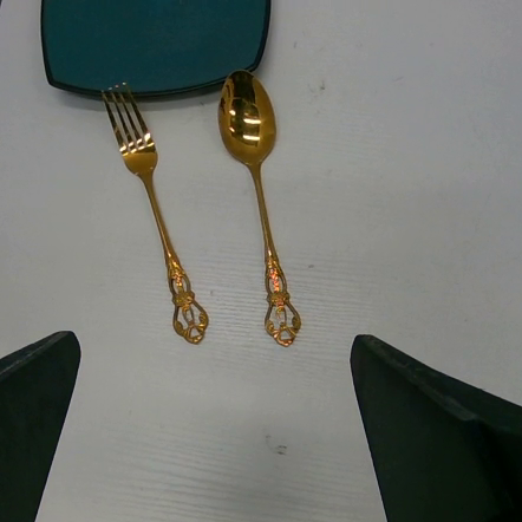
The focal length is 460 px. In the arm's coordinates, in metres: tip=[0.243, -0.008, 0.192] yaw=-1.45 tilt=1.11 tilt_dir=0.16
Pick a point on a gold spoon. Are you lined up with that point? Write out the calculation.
Gold spoon: at (258, 177)
Where the gripper would land if lowered vertically: (241, 371)
Offset right in the image ≈ 0.012 m
Offset up in the image ≈ 0.144 m
Image right, in the arm's axes = (cos(yaw), sin(yaw)) = (cos(-1.45), sin(-1.45)) = (0.121, -0.993)
Image up, in the arm's axes = (-sin(yaw), cos(yaw)) = (0.993, 0.121)
Move = offset right * image right + offset up * image up = 0.012 * (0.121, -0.993) + 0.144 * (0.993, 0.121) = (0.144, 0.006) m
Target = tip + move = (0.243, -0.008) + (0.144, 0.006) = (0.387, -0.002) m
Length of the move = sqrt(0.144^2 + 0.006^2) = 0.144 m
Lined up (within 0.02 m)? 0.144 >= 0.02, so no
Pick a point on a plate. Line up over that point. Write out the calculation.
Plate: at (154, 47)
Where the gripper would land if lowered vertically: (241, 371)
Offset right in the image ≈ -0.067 m
Offset up in the image ≈ 0.247 m
Image right, in the arm's axes = (cos(yaw), sin(yaw)) = (cos(-1.45), sin(-1.45)) = (0.121, -0.993)
Image up, in the arm's axes = (-sin(yaw), cos(yaw)) = (0.993, 0.121)
Move = offset right * image right + offset up * image up = -0.067 * (0.121, -0.993) + 0.247 * (0.993, 0.121) = (0.237, 0.096) m
Target = tip + move = (0.243, -0.008) + (0.237, 0.096) = (0.480, 0.088) m
Length of the move = sqrt(0.237^2 + 0.096^2) = 0.256 m
Lined up already (within 0.02 m)? 0.256 >= 0.02, so no
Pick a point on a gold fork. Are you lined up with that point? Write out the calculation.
Gold fork: at (154, 213)
Where the gripper would land if lowered vertically: (241, 371)
Offset right in the image ≈ -0.066 m
Offset up in the image ≈ 0.118 m
Image right, in the arm's axes = (cos(yaw), sin(yaw)) = (cos(-1.45), sin(-1.45)) = (0.121, -0.993)
Image up, in the arm's axes = (-sin(yaw), cos(yaw)) = (0.993, 0.121)
Move = offset right * image right + offset up * image up = -0.066 * (0.121, -0.993) + 0.118 * (0.993, 0.121) = (0.109, 0.080) m
Target = tip + move = (0.243, -0.008) + (0.109, 0.080) = (0.352, 0.072) m
Length of the move = sqrt(0.109^2 + 0.080^2) = 0.135 m
Lined up (within 0.02 m)? 0.135 >= 0.02, so no
